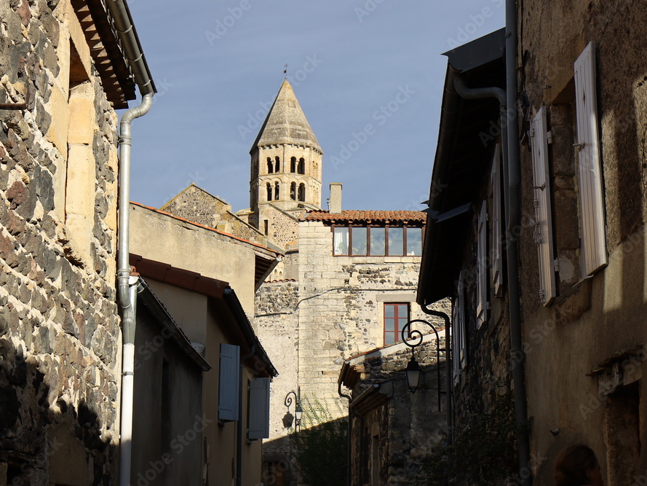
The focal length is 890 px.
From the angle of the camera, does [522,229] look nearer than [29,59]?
No

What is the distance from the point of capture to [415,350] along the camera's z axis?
16863mm

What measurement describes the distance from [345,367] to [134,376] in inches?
456

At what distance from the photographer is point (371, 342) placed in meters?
30.0

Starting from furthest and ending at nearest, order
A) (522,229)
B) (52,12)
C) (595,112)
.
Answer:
(522,229) → (52,12) → (595,112)

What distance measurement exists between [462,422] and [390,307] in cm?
1992

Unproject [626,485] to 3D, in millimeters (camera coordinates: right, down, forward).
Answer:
(1422, 1139, 4175)

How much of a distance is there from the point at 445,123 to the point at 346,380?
14039mm

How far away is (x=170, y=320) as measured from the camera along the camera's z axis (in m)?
8.50

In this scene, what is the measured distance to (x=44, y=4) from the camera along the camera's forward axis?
509 cm

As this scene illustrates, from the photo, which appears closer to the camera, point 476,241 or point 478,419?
point 478,419

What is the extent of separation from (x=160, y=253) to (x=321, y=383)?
16149 mm

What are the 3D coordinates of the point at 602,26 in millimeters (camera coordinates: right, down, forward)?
(1413, -1095, 4503)

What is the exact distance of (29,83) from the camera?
15.4 ft

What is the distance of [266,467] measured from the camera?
31.7 meters

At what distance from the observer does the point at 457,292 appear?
38.8 feet

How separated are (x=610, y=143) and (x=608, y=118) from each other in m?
0.14

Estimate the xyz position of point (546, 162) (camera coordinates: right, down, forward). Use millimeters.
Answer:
(1323, -474, 5261)

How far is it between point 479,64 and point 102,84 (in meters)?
2.84

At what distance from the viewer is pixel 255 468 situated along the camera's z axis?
62.9 feet

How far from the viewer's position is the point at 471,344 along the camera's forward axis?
953 centimetres

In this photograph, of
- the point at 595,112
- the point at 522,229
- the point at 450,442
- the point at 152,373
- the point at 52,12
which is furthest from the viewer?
the point at 450,442

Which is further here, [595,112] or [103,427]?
[103,427]
